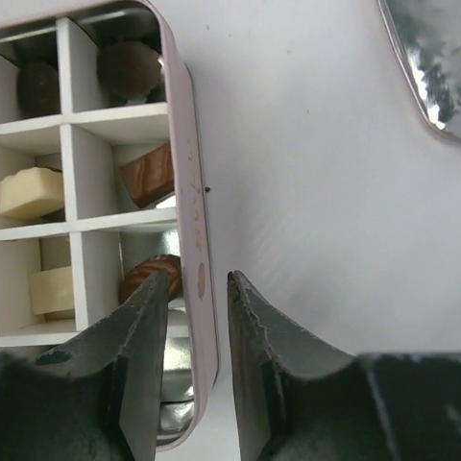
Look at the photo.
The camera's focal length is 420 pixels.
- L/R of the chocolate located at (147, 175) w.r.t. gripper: left
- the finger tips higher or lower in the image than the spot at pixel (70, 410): higher
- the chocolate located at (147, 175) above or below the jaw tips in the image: above
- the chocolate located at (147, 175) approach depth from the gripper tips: 0.064 m
